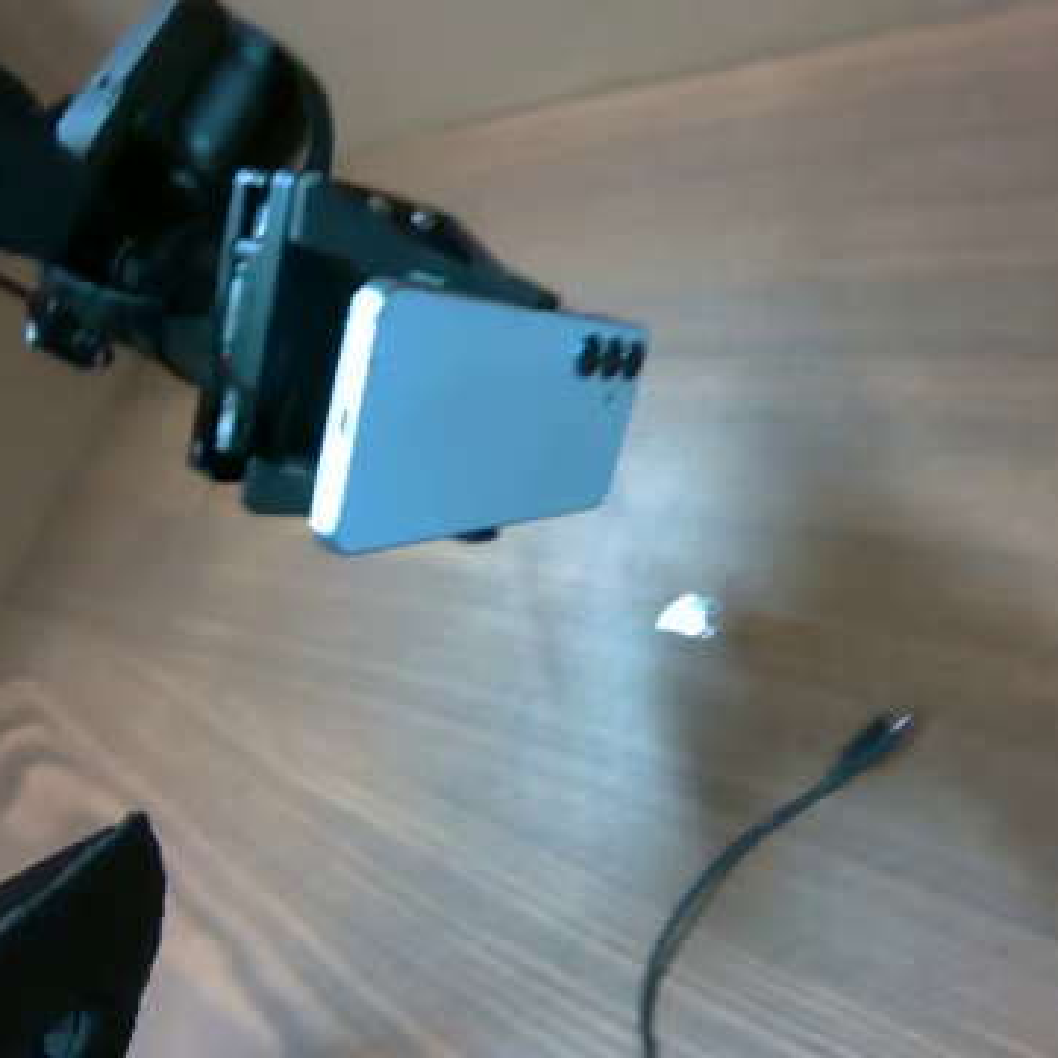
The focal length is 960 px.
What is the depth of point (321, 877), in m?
0.515
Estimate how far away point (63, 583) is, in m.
0.831
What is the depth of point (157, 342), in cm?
32.9
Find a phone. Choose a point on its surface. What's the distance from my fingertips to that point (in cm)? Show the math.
Where the fingertips would meet: pixel (620, 876), depth: about 9.5 cm
Phone: pixel (486, 386), depth: about 27.2 cm
Ahead = object depth - fingertip depth = 27.2 - 9.5 = 17.7 cm
Right of the fingertips: about -3.9 cm
Down from the fingertips: about -7.5 cm
Straight-line distance = sqrt(ahead^2 + right^2 + down^2) = sqrt(17.7^2 + (-3.9)^2 + (-7.5)^2) = 19.6 cm
